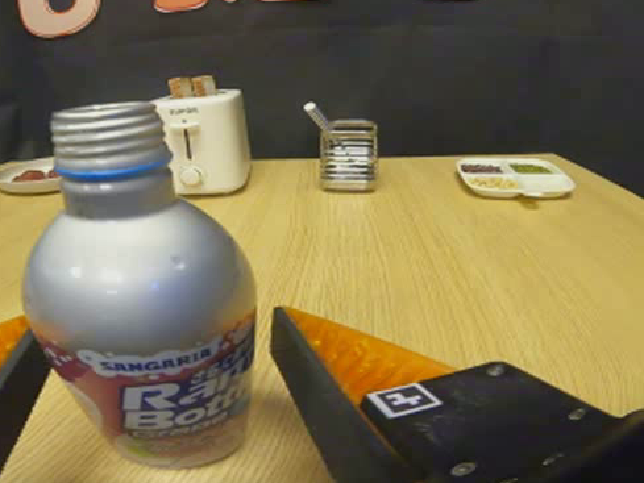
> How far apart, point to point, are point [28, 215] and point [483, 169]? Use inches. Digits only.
25.3
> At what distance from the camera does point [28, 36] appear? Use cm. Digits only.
74.2
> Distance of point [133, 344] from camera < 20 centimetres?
Yes.
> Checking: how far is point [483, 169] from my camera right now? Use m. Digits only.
0.594
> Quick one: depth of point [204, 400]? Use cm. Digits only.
13.0
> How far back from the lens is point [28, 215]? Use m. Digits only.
0.473
